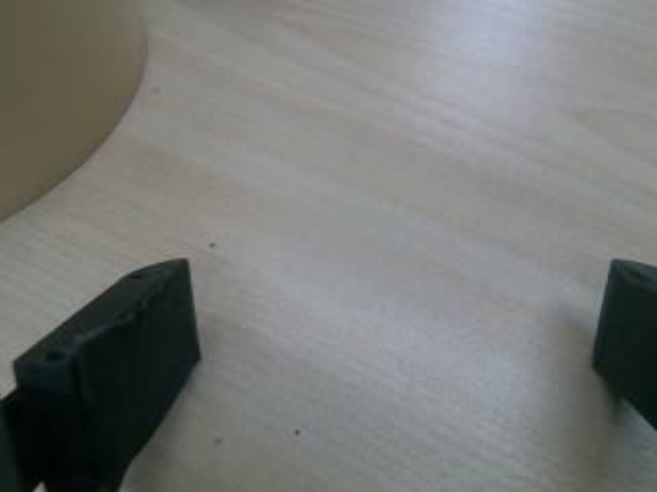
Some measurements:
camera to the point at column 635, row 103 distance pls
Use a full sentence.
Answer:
The camera is separated from the point at column 635, row 103 by 0.129 m.
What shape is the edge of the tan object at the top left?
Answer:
Its visible edge is curved, like part of a circle.
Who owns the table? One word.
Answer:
Unknown
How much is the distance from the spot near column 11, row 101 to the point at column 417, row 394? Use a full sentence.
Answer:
A string stretched from the spot near column 11, row 101 to the point at column 417, row 394 would measure 0.113 m.
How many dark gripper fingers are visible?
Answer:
Two dark gripper fingers are visible.
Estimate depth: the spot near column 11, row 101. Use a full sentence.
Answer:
In camera coordinates, the spot near column 11, row 101 has a depth of 0.104 m.
